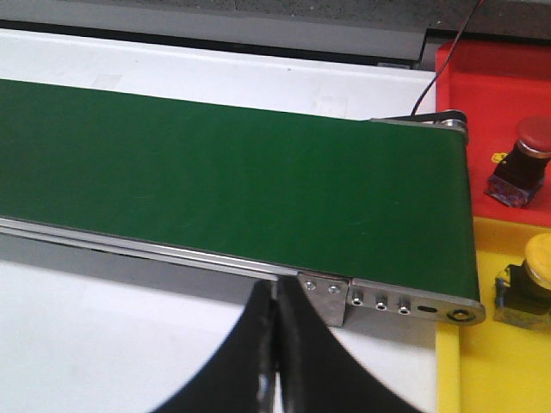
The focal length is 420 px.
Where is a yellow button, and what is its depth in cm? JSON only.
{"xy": [538, 247], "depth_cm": 26.4}
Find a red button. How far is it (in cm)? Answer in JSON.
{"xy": [535, 128], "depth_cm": 32.9}
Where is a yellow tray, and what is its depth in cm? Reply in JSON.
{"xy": [494, 365], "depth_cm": 29.4}
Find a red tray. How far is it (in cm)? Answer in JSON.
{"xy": [498, 82], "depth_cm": 48.6}
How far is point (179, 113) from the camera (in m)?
0.370
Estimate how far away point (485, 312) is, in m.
0.254
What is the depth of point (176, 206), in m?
0.307
